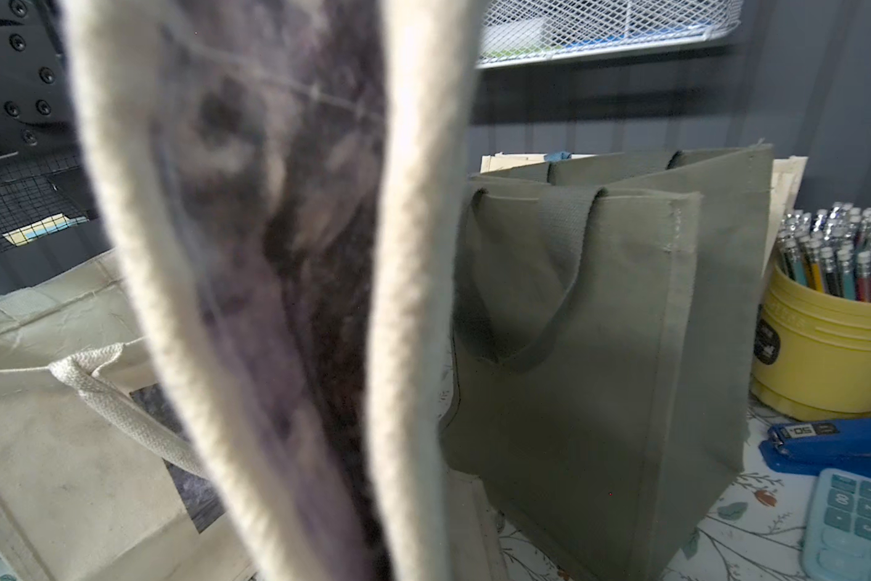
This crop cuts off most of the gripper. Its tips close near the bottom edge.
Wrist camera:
Determine how far the end effector tips are from the handle seen at x=79, y=369.
Options: 218 mm | 154 mm | 308 mm
Answer: 218 mm
the canvas bag seen at x=30, y=405 less than 410 mm from the end effector fingertips
Options: Yes | No
Answer: Yes
